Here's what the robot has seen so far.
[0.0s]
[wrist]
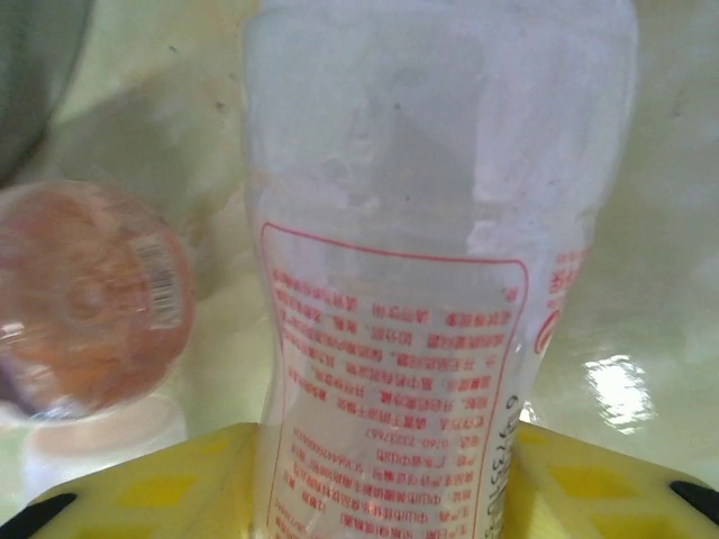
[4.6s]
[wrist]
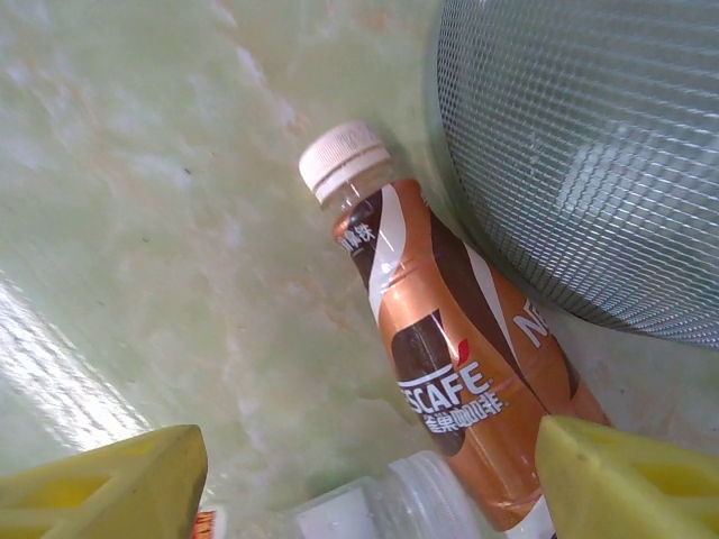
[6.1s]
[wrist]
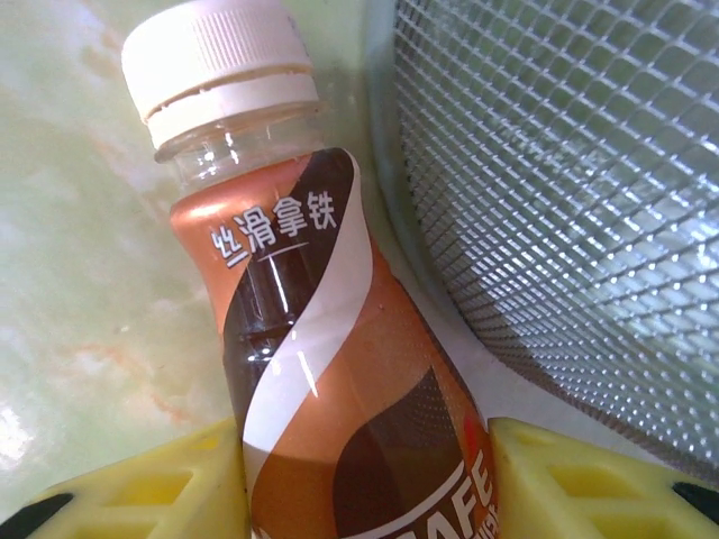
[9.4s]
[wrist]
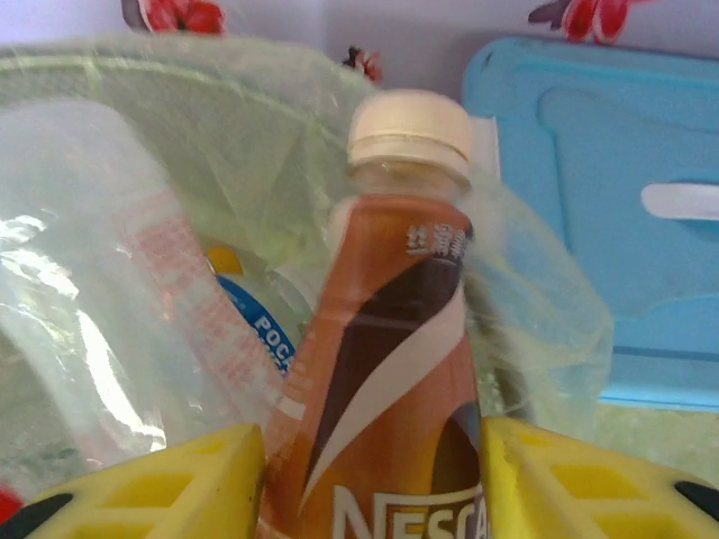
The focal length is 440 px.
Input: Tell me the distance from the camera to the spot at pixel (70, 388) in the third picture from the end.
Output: 16.0 centimeters
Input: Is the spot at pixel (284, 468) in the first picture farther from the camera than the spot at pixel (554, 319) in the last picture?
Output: Nope
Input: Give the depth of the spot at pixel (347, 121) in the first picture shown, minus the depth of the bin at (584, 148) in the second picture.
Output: -5.7 centimeters
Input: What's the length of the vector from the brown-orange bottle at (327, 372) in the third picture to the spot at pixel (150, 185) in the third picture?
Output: 5.9 centimeters
